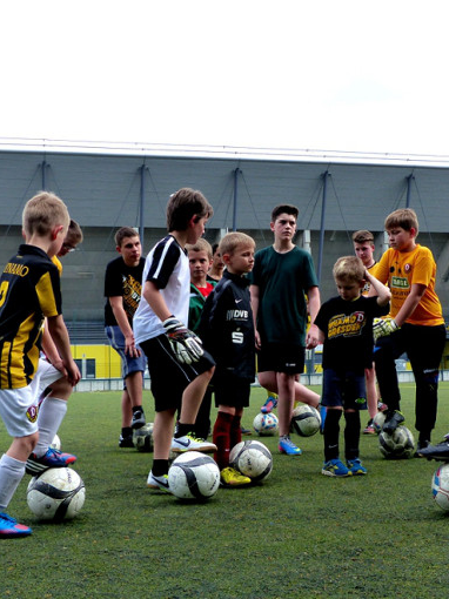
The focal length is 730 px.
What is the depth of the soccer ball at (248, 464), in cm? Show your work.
Edges: (229, 461), (272, 461)
True size ≈ 27.4 cm
Apparent size = 272 − 229 = 43 px
Depth = focal length × true size / apparent size = 730 × 27.4 / 43 = 465.2 cm
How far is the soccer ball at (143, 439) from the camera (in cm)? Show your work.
Edges: (146, 422), (146, 452)
True size ≈ 26.4 cm
Apparent size = 452 − 422 = 30 px
Depth = focal length × true size / apparent size = 730 × 26.4 / 30 = 642.4 cm
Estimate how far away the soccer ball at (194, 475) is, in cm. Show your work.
Edges: (167, 475), (220, 475)
True size ≈ 28.9 cm
Apparent size = 220 − 167 = 53 px
Depth = focal length × true size / apparent size = 730 × 28.9 / 53 = 398.1 cm
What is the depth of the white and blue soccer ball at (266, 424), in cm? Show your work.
Edges: (252, 424), (278, 424)
True size ≈ 28.1 cm
Apparent size = 278 − 252 = 26 px
Depth = focal length × true size / apparent size = 730 × 28.1 / 26 = 789.0 cm
